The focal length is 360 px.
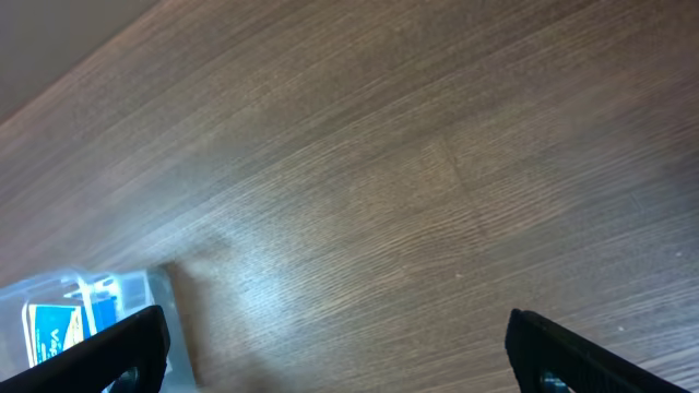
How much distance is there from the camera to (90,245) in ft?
1.319

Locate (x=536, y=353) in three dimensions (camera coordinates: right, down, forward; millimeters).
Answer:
(44, 37, 82)

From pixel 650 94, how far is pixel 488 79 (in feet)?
0.383

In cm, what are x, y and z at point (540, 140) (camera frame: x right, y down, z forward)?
(15.6, -4.4, 28.4)

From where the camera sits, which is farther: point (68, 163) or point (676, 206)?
point (68, 163)

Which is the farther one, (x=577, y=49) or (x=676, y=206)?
(x=577, y=49)

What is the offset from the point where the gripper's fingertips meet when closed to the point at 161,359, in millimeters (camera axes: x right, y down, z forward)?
(-48, 8, -4)

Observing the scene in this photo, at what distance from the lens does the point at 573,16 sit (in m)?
0.283

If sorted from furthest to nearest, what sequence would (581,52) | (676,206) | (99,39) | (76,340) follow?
(99,39) > (76,340) > (581,52) > (676,206)

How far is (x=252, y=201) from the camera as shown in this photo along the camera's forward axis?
1.146 ft

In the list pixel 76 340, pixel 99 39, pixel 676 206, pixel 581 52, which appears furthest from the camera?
pixel 99 39

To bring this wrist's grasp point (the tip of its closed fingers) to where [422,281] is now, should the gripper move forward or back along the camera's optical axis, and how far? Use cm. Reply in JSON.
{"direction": "forward", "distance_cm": 20.7}

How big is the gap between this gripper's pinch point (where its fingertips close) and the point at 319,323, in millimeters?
245

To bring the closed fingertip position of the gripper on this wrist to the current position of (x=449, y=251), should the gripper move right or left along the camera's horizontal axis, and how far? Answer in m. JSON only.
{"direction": "right", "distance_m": 0.087}

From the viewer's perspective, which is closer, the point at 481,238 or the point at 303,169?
the point at 481,238

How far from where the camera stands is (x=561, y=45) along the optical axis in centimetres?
28.4

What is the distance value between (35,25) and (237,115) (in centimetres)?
22.8

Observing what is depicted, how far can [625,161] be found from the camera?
0.268m

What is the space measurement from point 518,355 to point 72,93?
1.729ft

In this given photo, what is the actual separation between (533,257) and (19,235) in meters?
0.572

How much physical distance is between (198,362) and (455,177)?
1.015 ft

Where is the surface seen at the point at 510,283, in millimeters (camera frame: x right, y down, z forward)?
(132, 71, 284)

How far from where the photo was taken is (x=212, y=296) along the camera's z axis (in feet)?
1.164

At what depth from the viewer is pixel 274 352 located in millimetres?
334

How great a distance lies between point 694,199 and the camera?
25.5 cm

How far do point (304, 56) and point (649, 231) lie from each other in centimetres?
32.3

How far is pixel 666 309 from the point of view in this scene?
255 millimetres
